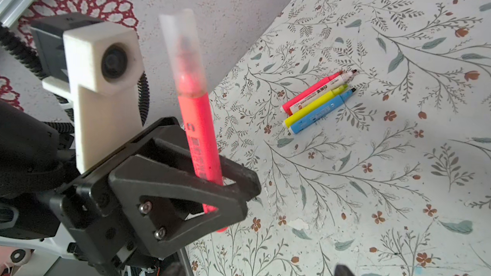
**Question:** If a photographer sorted just the yellow pen at pixel (339,90) and the pink pen at pixel (179,26) into near and far layers, would the yellow pen at pixel (339,90) go in the background or the foreground?
**Answer:** the background

**Question:** If a flashlight at the yellow pen at pixel (339,90) were aimed straight at the pink pen at pixel (179,26), which way across the photo would its beam point, left or right?
**Answer:** left

**Question:** Imagine showing someone this image flipped left-to-right; which object would they see farther left, the yellow pen at pixel (339,90) or the pink pen at pixel (179,26)?
**Answer:** the yellow pen

**Question:** A robot ignoring depth compares the image sizes of the yellow pen at pixel (339,90) and the pink pen at pixel (179,26). Would it overestimate or underestimate the true size of the pink pen at pixel (179,26) relative to the yellow pen at pixel (339,90)?
**Answer:** overestimate

